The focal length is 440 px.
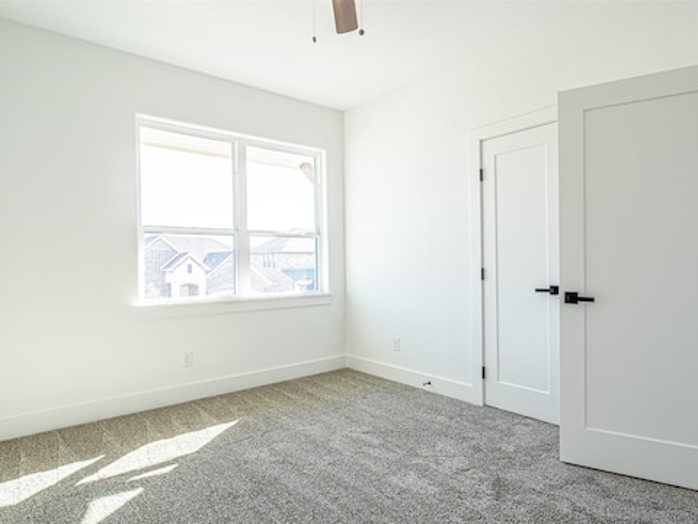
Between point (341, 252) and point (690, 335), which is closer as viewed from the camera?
point (690, 335)

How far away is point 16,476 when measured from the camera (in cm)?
248

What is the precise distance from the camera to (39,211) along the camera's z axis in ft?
10.2

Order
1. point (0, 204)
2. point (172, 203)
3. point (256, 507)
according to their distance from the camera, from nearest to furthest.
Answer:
point (256, 507) < point (0, 204) < point (172, 203)

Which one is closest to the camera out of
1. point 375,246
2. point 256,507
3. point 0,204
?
point 256,507

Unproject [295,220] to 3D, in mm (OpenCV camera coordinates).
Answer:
(-552, -432, 4635)

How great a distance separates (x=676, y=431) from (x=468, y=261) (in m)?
1.80

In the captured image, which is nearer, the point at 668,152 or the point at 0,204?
the point at 668,152

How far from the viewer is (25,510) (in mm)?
2147

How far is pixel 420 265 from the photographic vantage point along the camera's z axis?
4.09 metres

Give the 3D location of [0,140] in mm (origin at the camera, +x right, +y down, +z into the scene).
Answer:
(-2317, -808, 2981)

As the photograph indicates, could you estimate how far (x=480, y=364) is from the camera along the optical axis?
3.58 metres

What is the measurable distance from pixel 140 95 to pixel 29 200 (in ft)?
3.78

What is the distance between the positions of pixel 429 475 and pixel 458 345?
4.96ft

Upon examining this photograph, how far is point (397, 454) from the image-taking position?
268 cm

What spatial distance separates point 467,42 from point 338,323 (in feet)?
9.69

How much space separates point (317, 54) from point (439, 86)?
1.09 meters

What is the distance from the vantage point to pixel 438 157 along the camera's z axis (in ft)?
12.8

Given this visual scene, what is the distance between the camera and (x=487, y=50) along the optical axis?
3425mm

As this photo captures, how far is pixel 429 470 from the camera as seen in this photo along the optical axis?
247 centimetres

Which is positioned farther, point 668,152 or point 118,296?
point 118,296

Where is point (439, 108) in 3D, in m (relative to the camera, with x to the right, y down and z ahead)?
(0.79, -1.33, 3.85)

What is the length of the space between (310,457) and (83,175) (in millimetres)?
2586
